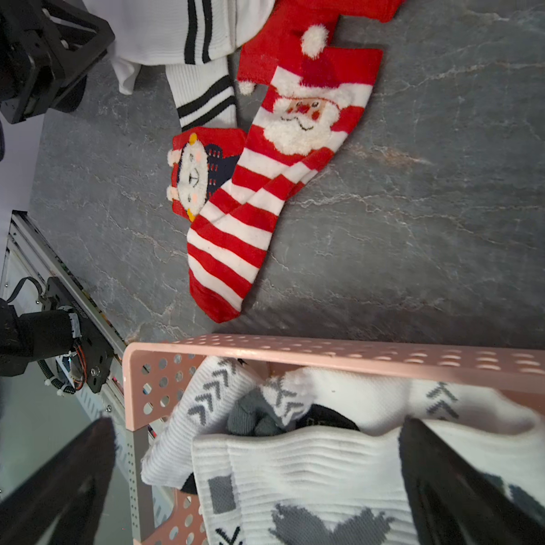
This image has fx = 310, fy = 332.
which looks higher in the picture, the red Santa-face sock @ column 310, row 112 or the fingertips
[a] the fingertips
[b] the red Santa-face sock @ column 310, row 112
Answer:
[b]
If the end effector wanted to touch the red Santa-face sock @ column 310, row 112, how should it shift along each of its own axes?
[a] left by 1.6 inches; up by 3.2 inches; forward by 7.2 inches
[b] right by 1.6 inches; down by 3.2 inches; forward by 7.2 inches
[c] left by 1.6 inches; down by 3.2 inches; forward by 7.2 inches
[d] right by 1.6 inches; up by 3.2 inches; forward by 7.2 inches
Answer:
[d]
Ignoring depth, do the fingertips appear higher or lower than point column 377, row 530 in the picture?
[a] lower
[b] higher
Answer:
[b]
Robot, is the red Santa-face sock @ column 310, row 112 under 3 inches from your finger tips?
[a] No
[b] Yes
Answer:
[a]
